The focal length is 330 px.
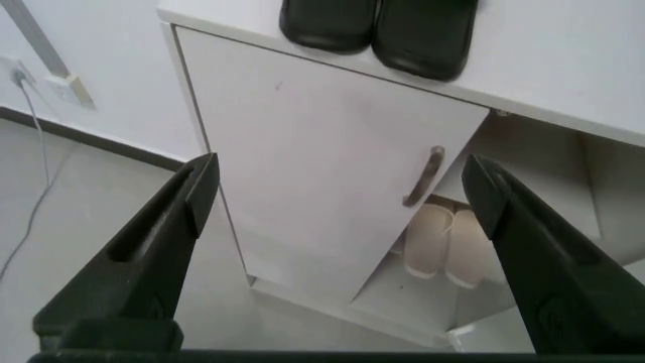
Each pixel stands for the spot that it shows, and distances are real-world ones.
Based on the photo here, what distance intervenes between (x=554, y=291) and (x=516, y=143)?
541 mm

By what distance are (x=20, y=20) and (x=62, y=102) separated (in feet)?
0.965

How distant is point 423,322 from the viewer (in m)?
0.817

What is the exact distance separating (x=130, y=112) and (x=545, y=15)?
0.990 meters

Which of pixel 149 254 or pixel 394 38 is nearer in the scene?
pixel 149 254

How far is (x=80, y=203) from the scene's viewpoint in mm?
1052

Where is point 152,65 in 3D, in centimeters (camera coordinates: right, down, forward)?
(-39.0, -26.9, 76.4)

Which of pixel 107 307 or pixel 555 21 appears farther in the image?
pixel 555 21

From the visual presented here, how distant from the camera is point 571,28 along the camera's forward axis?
285 millimetres

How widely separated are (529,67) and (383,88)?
0.354 feet

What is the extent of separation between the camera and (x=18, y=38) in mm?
824

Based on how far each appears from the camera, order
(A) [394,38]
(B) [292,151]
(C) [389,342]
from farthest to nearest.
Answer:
(C) [389,342] > (B) [292,151] > (A) [394,38]

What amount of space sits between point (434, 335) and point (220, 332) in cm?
57.2

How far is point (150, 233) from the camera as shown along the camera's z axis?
0.089 metres

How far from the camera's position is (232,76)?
29.3cm

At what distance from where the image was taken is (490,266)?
654mm

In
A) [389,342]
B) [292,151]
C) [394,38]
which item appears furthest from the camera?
[389,342]

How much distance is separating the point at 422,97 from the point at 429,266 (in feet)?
1.511

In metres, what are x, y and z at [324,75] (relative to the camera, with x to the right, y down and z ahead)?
(0.004, -0.086, 0.269)

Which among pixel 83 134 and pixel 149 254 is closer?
pixel 149 254

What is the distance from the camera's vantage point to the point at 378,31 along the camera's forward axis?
235 mm

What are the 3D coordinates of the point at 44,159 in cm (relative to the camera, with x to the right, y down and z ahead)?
(-93.8, -6.9, 111.3)

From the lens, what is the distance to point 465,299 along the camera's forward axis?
79.1cm
